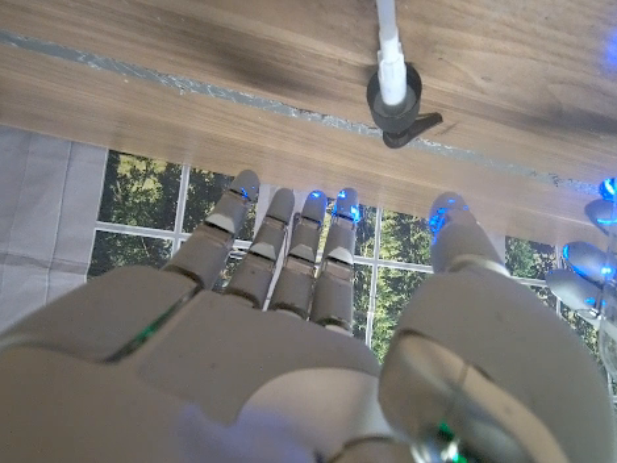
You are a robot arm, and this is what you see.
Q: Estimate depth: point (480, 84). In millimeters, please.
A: around 165 millimeters
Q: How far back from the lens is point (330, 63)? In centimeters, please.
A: around 17.7 centimeters
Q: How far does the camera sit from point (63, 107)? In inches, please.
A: around 13.0 inches
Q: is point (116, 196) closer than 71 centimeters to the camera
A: yes
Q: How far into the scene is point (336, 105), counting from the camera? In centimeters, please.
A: around 22.0 centimeters
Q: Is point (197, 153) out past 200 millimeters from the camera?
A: yes
